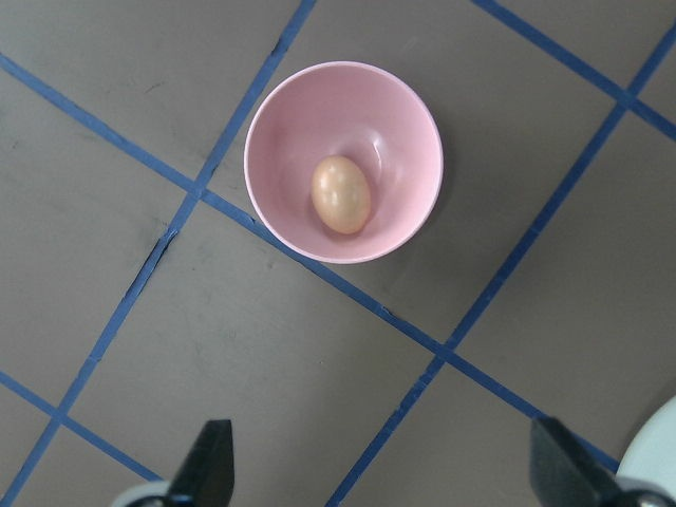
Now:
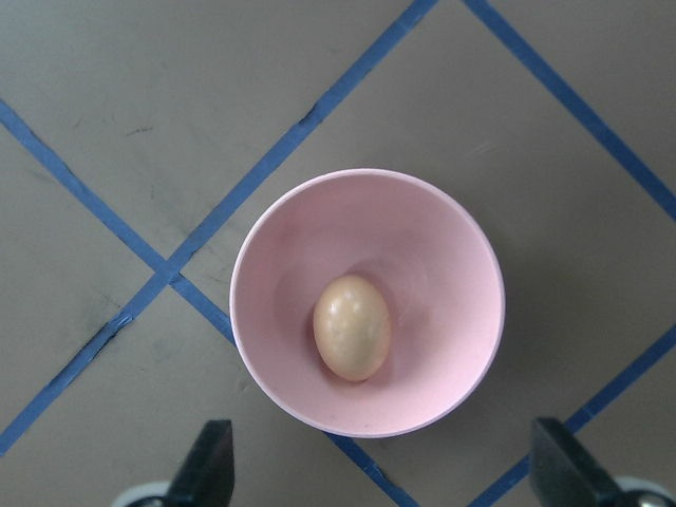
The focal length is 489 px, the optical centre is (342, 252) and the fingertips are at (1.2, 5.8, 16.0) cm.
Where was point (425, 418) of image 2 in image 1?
[401, 239]
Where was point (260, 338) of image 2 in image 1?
[275, 214]
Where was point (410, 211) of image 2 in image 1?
[363, 95]
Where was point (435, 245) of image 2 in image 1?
[389, 120]
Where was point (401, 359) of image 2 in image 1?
[383, 213]
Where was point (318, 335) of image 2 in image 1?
[316, 205]
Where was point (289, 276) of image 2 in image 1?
[287, 169]
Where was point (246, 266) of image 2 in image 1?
[252, 161]
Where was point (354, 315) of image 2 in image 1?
[339, 183]
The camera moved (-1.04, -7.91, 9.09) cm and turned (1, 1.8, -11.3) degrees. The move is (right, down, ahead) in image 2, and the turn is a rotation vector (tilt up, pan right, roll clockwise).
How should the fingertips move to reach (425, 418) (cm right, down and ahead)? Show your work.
Same point in image 1: (401, 239)
Lens distortion: small
Without the rotation = (401, 239) rotated by (-1, -1.8, 11.3) degrees = (386, 258)
Disparity in y = 258 − 418 = -160 px
Pixels from centre = 258 − 252 = 6 px
Depth = (focal length × move down − pixels from centre × move ahead) / disparity = (489 × (-7.91) − 6 × 9.09) / (-160) = (-3867.99 − 54.54) / (-160) = -3922.53 / (-160) = 24.5 cm
Right of the camera = (x − centre x) × depth / focal length = (425 − 342) × 24.5 / 489 = 4.2 cm
Down from the camera = (y − centre y) × depth / focal length = (418 − 252) × 24.5 / 489 = 8.3 cm
From the fingertips = (right, down, depth) − fingertips = (4.2, 8.3, 24.5) − (1.2, 5.8, 16.0) = (3.0, 2.5, 8.5) cm
Would the fingertips close on that exact spot? no
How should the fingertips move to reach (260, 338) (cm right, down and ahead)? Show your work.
Same point in image 1: (275, 214)
Lens distortion: small
Without the rotation = (275, 214) rotated by (-1, -1.8, 11.3) degrees = (267, 208)
Disparity in y = 208 − 338 = -130 px
Pixels from centre = 208 − 252 = -44 px
Depth = (focal length × move down − pixels from centre × move ahead) / disparity = (489 × (-7.91) − (-44) × 9.09) / (-130) = (-3867.99 − (-399.96)) / (-130) = -3468.03 / (-130) = 26.7 cm
Right of the camera = (x − centre x) × depth / focal length = (260 − 342) × 26.7 / 489 = -4.5 cm
Down from the camera = (y − centre y) × depth / focal length = (338 − 252) × 26.7 / 489 = 4.7 cm
From the fingertips = (right, down, depth) − fingertips = (-4.5, 4.7, 26.7) − (1.2, 5.8, 16.0) = (-5.7, -1.1, 10.7) cm
Would the fingertips close on that exact spot? no
